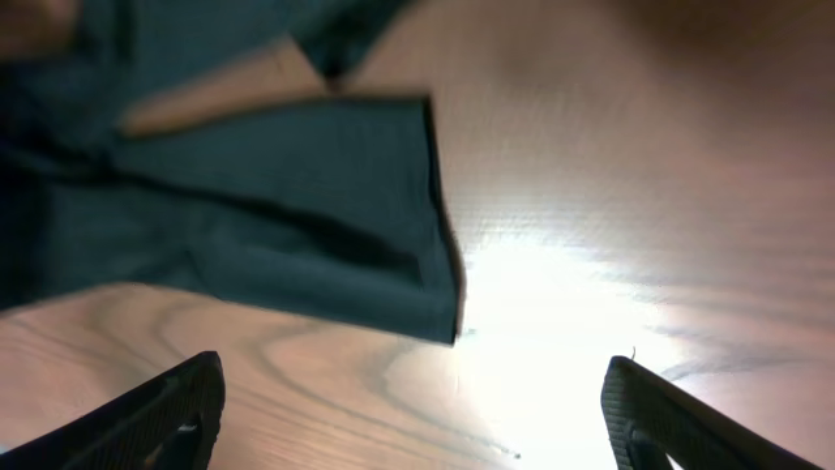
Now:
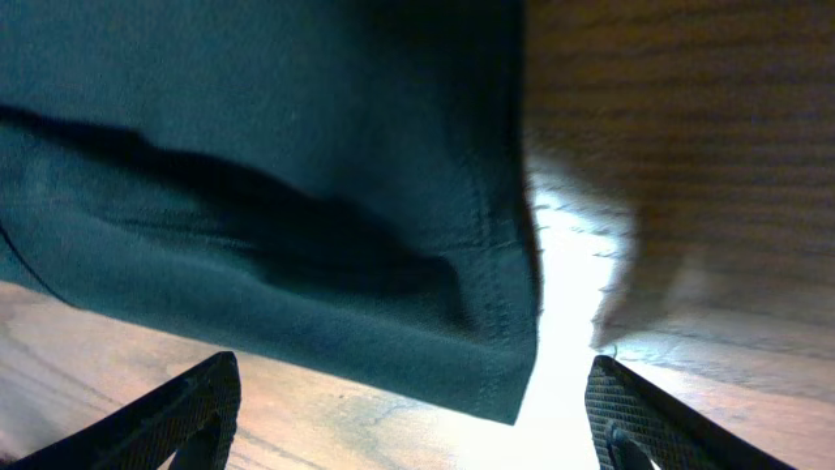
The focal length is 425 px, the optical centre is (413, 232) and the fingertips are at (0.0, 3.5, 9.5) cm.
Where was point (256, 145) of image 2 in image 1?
[330, 210]
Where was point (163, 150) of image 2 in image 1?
[288, 210]
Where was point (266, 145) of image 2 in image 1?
[335, 209]
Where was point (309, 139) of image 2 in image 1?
[354, 205]
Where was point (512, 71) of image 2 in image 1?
[429, 156]
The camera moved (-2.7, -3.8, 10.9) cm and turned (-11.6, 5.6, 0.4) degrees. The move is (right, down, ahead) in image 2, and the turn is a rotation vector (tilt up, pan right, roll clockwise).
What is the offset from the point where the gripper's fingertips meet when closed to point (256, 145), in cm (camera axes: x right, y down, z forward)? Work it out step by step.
Match in image 1: (330, 210)
Lens distortion: small
Without the rotation = (330, 210) rotated by (11.6, -5.6, -0.4) degrees = (282, 121)
Shift in x = 282 - 256 = 26 px
Pixels from centre = 282 - 413 = -131 px
Depth = (focal length × move right - pixels from centre × move ahead) / shift = (425 × (-2.7) - (-131) × 10.9) / 26 = (-1147.5 - (-1427.9)) / 26 = 280.4 / 26 = 10.8 cm
Right of the camera = (x - centre x) × depth / focal length = (256 - 413) × 10.8 / 425 = -4.0 cm
Down from the camera = (y - centre y) × depth / focal length = (145 - 232) × 10.8 / 425 = -2.2 cm
Offset = (right, down, depth) - fingertips = (-4.0, -2.2, 10.8) - (0.0, 3.5, 9.5) = (-4.0, -5.7, 1.3) cm
Would closing now pinch that exact spot? no
